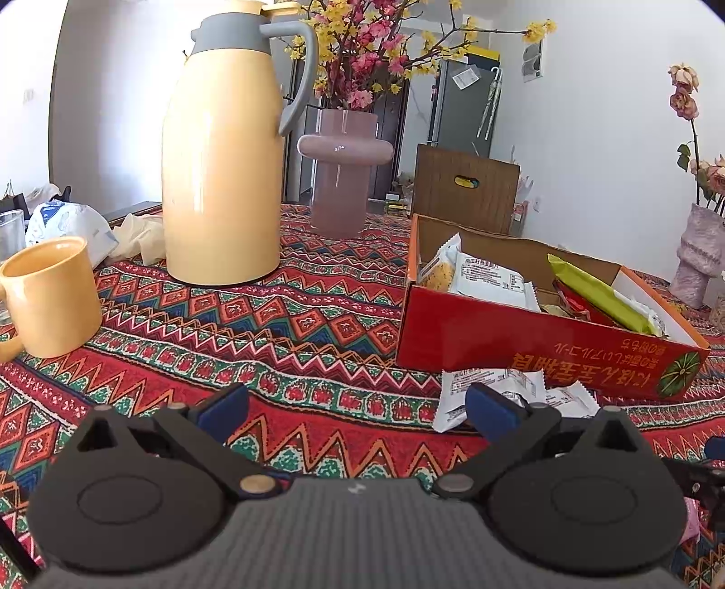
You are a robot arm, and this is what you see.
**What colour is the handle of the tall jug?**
Grey

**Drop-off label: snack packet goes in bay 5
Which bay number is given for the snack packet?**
Bay 5

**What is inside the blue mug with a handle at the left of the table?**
The mug is yellow, not blue; its contents aren't visible.

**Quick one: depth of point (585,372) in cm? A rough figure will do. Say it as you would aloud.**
Twenty-three centimetres

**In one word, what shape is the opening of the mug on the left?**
Round

